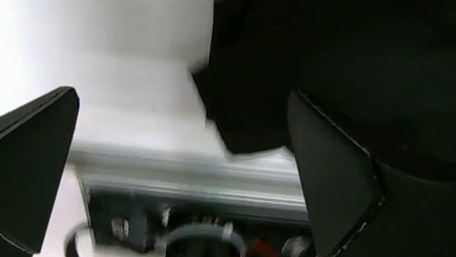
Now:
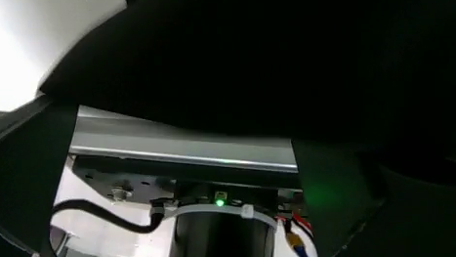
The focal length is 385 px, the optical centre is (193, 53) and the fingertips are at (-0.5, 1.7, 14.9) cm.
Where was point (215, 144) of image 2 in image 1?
[208, 173]
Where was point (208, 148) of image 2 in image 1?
[202, 178]
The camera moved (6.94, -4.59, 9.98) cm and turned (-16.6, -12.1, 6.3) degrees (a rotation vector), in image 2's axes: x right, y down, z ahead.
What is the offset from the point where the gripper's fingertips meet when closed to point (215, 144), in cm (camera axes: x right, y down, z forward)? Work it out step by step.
In image 1: (208, 173)
Lens distortion: small
With the camera's turn undone = (208, 173) rotated by (16.6, 12.1, -6.3) degrees = (296, 53)
Disparity in y = 53 - 144 = -91 px
Pixels from centre = 53 - 53 = 0 px
Depth = (focal length * move down - pixels from centre * move ahead) / disparity = (385 * (-4.59) - 0 * 9.98) / (-91) = (-1767.15 - 0) / (-91) = -1767.15 / (-91) = 19.4 cm
Right of the camera = (x - centre x) * depth / focal length = (215 - 193) * 19.4 / 385 = 1.1 cm
Down from the camera = (y - centre y) * depth / focal length = (144 - 53) * 19.4 / 385 = 4.6 cm
From the fingertips = (right, down, depth) - fingertips = (1.1, 4.6, 19.4) - (-0.5, 1.7, 14.9) = (1.6, 2.9, 4.5) cm
Between the fingers? no
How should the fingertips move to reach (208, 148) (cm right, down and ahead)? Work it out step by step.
In image 1: (202, 178)
Lens distortion: small
With the camera's turn undone = (202, 178) rotated by (16.6, 12.1, -6.3) degrees = (290, 58)
Disparity in y = 58 - 148 = -90 px
Pixels from centre = 58 - 53 = 5 px
Depth = (focal length * move down - pixels from centre * move ahead) / disparity = (385 * (-4.59) - 5 * 9.98) / (-90) = (-1767.15 - 49.9) / (-90) = -1817.05 / (-90) = 20.2 cm
Right of the camera = (x - centre x) * depth / focal length = (208 - 193) * 20.2 / 385 = 0.8 cm
Down from the camera = (y - centre y) * depth / focal length = (148 - 53) * 20.2 / 385 = 5.0 cm
From the fingertips = (right, down, depth) - fingertips = (0.8, 5.0, 20.2) - (-0.5, 1.7, 14.9) = (1.3, 3.3, 5.3) cm
Between the fingers? no
